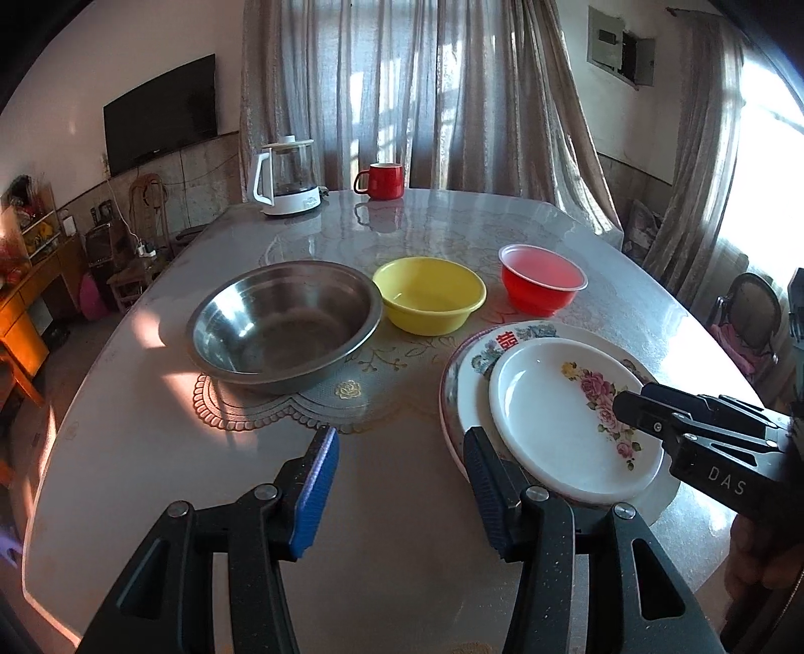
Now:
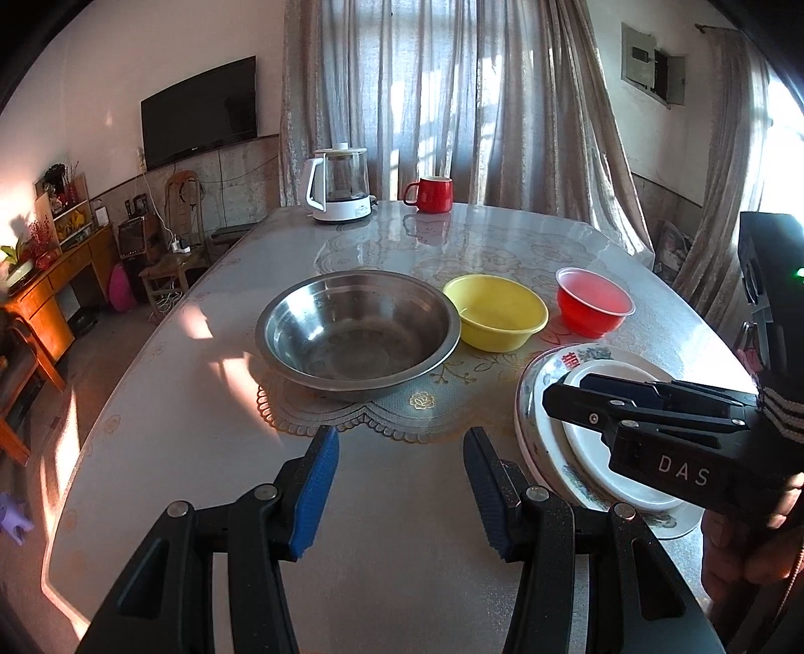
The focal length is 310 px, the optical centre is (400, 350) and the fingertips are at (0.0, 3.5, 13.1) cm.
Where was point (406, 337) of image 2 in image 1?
[336, 326]
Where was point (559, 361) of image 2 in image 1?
[493, 342]
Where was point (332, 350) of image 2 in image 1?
[264, 345]
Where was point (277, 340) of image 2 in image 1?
[206, 340]
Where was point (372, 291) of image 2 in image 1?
[301, 281]
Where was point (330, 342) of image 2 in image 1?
[263, 337]
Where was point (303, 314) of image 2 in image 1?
[233, 311]
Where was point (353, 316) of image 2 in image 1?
[279, 309]
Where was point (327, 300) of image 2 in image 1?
[257, 296]
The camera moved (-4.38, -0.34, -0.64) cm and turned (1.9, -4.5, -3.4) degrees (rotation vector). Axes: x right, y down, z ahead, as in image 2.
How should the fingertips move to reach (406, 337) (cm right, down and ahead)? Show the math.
In image 1: (336, 326)
Lens distortion: small
With the camera's turn undone = (336, 326) rotated by (-1.9, 4.5, 3.4) degrees = (362, 334)
Parallax in x = 362 - 406 = -44 px
Pixels from centre = 362 - 400 = -38 px
Depth = (focal length * move right - pixels from centre * move ahead) / parallax = (310 * (-4.38) - (-38) * (-0.64)) / (-44) = (-1357.8 - 24.32) / (-44) = -1382.12 / (-44) = 31.4 cm
Right of the camera = (x - centre x) * depth / focal length = (406 - 400) * 31.4 / 310 = 0.6 cm
Down from the camera = (y - centre y) * depth / focal length = (337 - 350) * 31.4 / 310 = -1.3 cm
Offset = (right, down, depth) - fingertips = (0.6, -1.3, 31.4) - (0.0, 3.5, 13.1) = (0.6, -4.8, 18.3) cm
Is that point where the fingertips would close? no
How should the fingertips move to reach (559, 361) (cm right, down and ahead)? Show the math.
In image 1: (493, 342)
Lens distortion: too large to triangulate
Depth by eye ≈ 24.7 cm
Right of the camera ≈ 14.0 cm
Down from the camera ≈ 1.0 cm
Offset = (right, down, depth) - fingertips = (14.0, 1.0, 24.7) - (0.0, 3.5, 13.1) = (14.0, -2.5, 11.6) cm
Is that point where the fingertips would close? no
